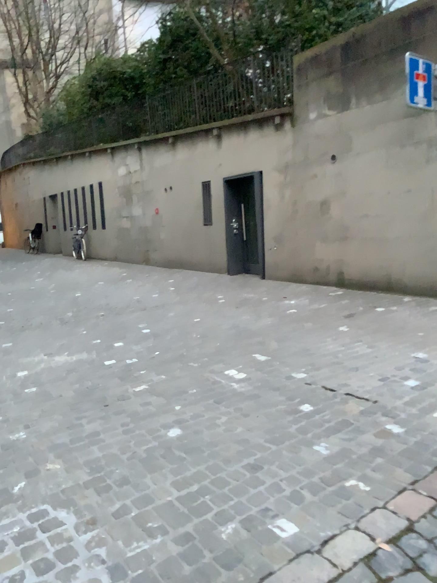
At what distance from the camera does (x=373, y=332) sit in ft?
14.8

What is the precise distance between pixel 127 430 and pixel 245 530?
122 cm

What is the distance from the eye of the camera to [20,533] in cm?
206

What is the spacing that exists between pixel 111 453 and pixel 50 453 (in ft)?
1.24

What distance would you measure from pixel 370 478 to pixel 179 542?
0.93 meters

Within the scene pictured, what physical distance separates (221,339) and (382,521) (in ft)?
9.66

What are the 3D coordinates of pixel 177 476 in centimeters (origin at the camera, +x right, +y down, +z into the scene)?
(-20, 95, 238)

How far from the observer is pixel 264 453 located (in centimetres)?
254

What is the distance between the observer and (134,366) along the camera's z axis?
13.8 ft

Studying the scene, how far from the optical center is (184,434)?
9.27 ft

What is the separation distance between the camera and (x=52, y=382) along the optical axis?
400cm

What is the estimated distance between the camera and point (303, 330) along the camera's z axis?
4.81m

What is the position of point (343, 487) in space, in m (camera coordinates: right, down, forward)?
(0.57, 0.92, 2.19)

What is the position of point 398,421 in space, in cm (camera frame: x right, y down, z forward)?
(103, 78, 275)

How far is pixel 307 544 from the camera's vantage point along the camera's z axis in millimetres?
1840

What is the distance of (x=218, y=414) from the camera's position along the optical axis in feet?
10.1

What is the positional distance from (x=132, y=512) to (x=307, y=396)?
1486 millimetres
